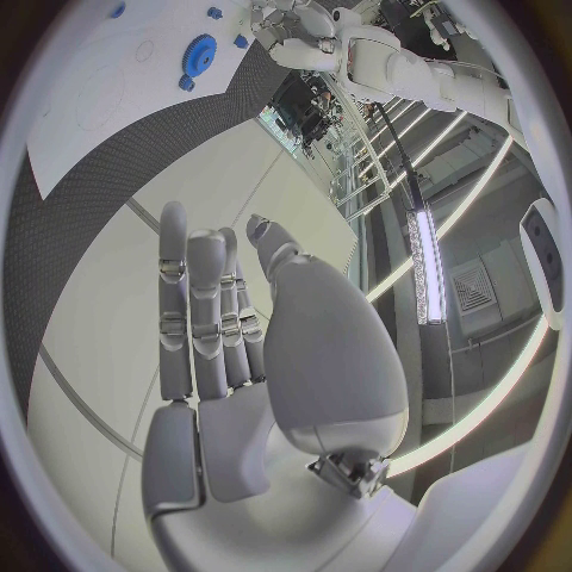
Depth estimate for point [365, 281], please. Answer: It's about 2.052 m away.
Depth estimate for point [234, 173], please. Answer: It's about 0.990 m away.
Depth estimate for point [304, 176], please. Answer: It's about 1.181 m away.
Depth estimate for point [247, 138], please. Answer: It's about 1.001 m away.
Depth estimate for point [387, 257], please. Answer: It's about 2.096 m away.
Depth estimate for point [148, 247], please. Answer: It's about 0.767 m away.
